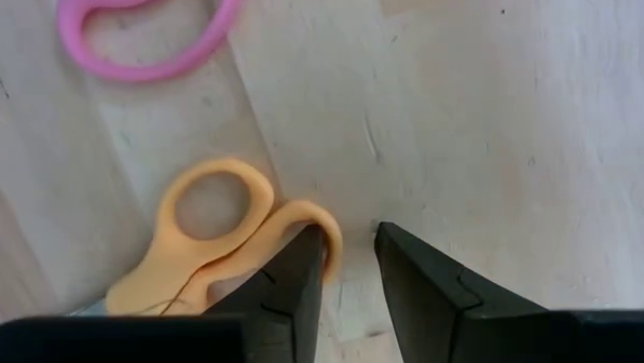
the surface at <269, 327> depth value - 4.4 cm
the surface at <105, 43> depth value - 9.4 cm
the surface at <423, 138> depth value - 9.4 cm
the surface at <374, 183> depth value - 9.8 cm
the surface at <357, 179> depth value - 9.8 cm
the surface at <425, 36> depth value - 8.9 cm
